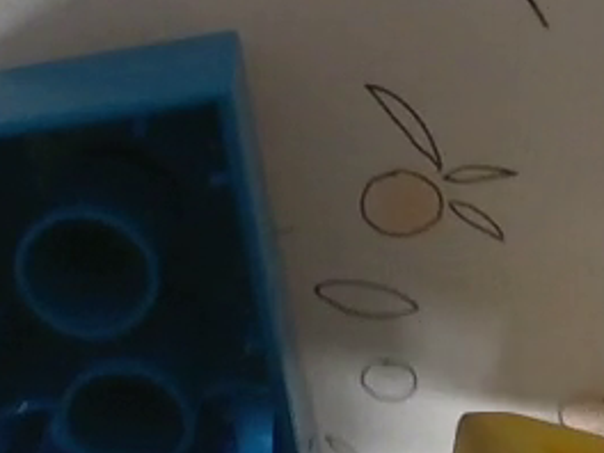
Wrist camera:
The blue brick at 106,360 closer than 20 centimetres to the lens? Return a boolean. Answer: true
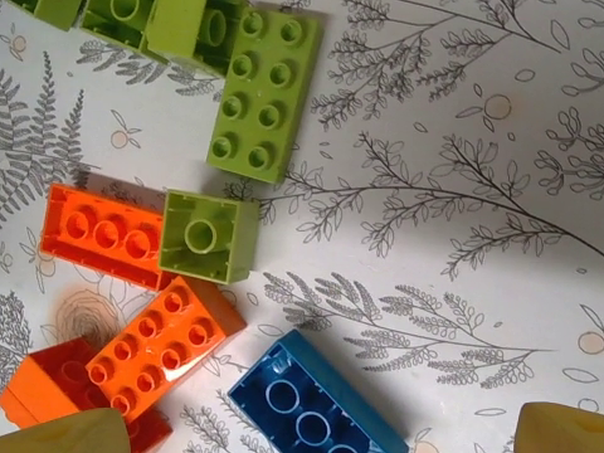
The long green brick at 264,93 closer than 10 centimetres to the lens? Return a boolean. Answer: false
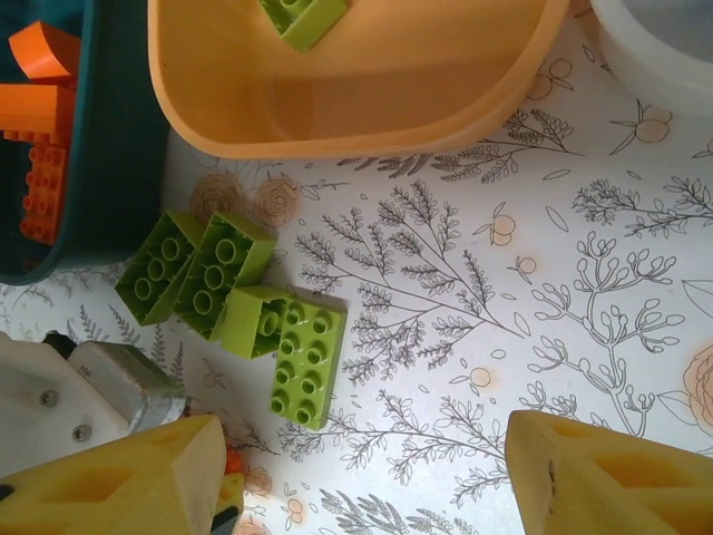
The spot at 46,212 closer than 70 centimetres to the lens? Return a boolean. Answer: true
